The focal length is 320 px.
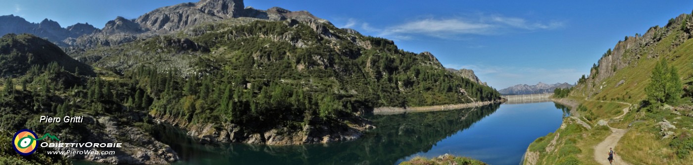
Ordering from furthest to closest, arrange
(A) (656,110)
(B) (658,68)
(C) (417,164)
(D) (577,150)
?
1. (B) (658,68)
2. (A) (656,110)
3. (D) (577,150)
4. (C) (417,164)

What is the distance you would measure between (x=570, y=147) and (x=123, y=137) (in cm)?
8169

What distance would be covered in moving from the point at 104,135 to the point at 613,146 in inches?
3494

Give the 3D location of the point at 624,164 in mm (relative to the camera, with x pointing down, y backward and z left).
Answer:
(8060, -31484, -27476)

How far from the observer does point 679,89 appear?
70375mm

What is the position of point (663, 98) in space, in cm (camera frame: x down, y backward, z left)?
(343, -6912, -6869)

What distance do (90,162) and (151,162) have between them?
10.3 m

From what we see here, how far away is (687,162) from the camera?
27141 millimetres

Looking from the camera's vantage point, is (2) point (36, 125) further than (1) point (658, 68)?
No

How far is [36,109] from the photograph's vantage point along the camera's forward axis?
7000cm

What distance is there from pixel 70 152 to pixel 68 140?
237cm

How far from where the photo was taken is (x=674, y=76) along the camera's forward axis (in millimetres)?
72188

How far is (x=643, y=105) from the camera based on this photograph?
75.4m

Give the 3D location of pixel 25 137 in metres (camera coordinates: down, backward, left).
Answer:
(4.28, -24.83, 24.98)

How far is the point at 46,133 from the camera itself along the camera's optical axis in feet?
202

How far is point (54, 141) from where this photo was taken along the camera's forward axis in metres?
60.2

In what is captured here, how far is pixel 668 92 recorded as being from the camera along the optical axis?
6938 centimetres

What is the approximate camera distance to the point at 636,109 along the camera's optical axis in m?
74.6

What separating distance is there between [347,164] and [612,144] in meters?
53.5

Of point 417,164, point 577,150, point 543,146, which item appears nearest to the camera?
point 417,164

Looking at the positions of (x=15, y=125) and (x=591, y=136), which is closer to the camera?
(x=591, y=136)

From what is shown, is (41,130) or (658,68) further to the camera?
(658,68)

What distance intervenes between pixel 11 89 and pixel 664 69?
508ft
